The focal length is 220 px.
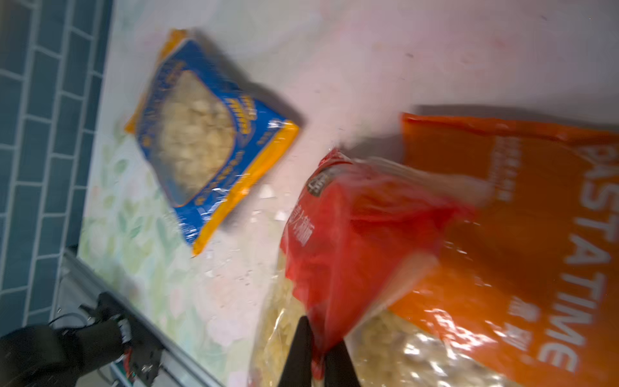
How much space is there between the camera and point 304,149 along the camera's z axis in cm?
24.7

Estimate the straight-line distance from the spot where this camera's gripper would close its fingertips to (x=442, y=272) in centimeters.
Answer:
10.2

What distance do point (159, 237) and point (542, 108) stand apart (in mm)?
485

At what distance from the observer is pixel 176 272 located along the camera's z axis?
336 millimetres

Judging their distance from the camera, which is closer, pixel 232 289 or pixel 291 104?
pixel 291 104

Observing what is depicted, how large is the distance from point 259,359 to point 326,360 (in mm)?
243

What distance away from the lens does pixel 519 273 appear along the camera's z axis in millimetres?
130

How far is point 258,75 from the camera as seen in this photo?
28.0 cm

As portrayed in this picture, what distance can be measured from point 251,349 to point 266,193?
7.10 inches

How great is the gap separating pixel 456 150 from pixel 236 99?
222 millimetres

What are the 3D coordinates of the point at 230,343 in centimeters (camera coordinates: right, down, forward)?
(-11.0, 17.3, 28.4)

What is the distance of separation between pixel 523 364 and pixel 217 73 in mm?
359

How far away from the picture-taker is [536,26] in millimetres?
166

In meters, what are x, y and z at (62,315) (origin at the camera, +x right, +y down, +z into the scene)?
(-0.594, 0.247, 0.511)

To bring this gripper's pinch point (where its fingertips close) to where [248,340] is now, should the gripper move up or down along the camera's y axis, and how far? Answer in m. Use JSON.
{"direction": "down", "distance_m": 0.111}

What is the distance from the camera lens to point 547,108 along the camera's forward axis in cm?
16.1

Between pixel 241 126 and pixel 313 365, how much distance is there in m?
0.236

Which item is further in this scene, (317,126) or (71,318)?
(71,318)

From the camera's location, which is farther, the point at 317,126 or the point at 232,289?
the point at 232,289

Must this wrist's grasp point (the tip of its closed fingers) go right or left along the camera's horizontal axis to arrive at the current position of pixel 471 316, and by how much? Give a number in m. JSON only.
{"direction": "right", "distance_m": 0.101}

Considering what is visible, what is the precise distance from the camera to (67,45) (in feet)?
1.489

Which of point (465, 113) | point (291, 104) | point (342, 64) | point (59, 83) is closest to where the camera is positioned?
point (465, 113)

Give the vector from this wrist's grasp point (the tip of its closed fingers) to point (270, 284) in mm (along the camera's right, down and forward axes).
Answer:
(-51, 42, 165)

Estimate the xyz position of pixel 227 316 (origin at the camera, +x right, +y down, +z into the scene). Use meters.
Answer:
(-0.116, 0.141, 0.288)

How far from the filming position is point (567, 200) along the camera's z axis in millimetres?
124

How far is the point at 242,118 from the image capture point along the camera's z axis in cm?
24.6

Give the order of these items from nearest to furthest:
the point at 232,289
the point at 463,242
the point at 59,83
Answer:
the point at 463,242
the point at 232,289
the point at 59,83
